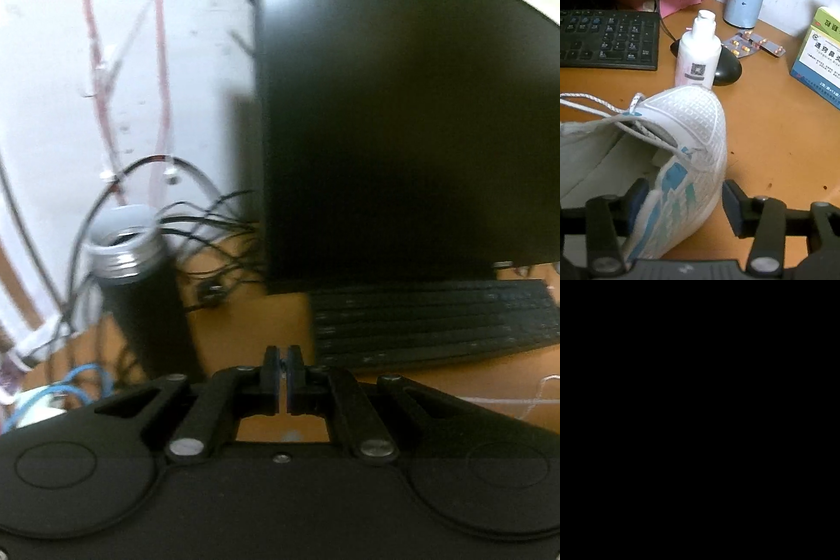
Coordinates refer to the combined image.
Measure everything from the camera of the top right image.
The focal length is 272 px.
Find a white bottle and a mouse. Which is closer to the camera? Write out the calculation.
White bottle: pixel (699, 57), depth: about 27.2 cm
Mouse: pixel (728, 71), depth: about 34.0 cm
Compare the depths: 27.2 < 34.0
Closer: white bottle
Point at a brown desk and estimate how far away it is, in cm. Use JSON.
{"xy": [788, 140], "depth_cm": 30.3}
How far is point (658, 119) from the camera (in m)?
0.207
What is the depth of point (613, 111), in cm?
29.8
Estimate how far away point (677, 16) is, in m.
0.472
